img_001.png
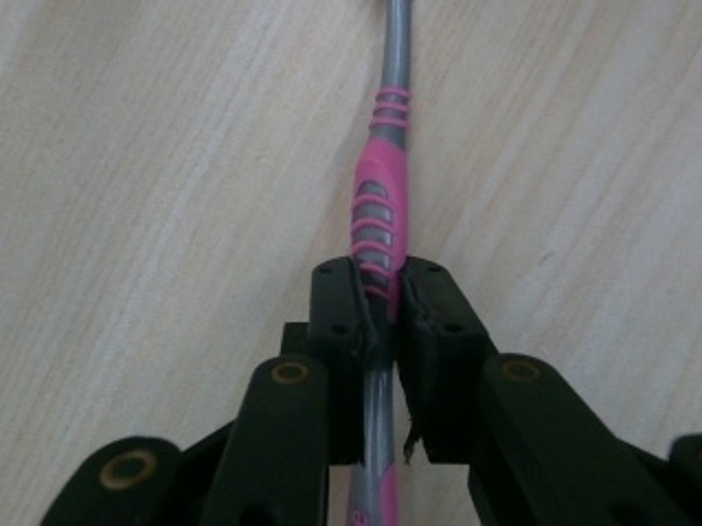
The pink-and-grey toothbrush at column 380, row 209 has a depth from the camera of 8.8 centimeters.
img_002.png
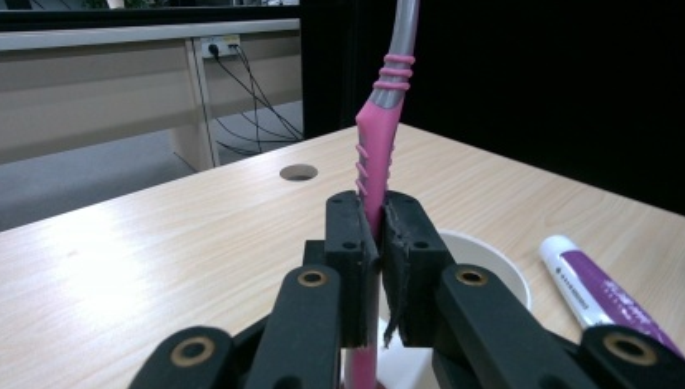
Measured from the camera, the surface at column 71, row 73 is 119.4 centimeters away.
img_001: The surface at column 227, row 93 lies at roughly 10.7 centimeters from the camera.
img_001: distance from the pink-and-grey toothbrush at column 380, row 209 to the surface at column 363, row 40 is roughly 4.6 centimeters
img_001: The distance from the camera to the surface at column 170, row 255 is 10.8 centimeters.
